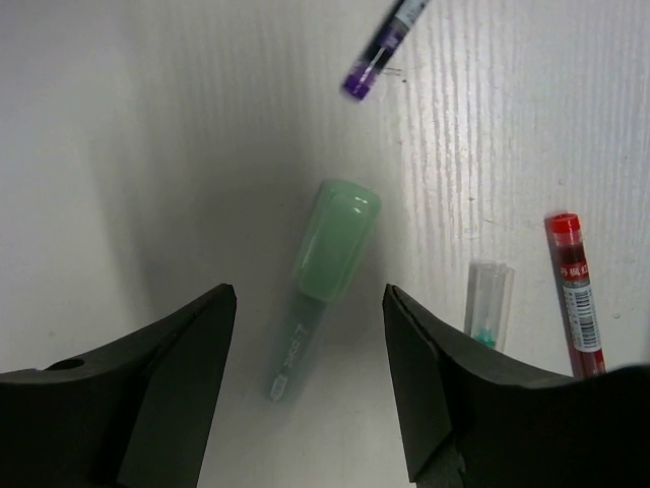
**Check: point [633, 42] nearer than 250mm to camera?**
yes

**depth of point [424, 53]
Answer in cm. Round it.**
14cm

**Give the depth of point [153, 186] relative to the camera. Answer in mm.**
165mm

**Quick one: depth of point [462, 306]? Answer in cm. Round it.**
17cm

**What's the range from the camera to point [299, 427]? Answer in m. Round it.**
0.19m

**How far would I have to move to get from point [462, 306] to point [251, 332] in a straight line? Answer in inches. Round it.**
4in

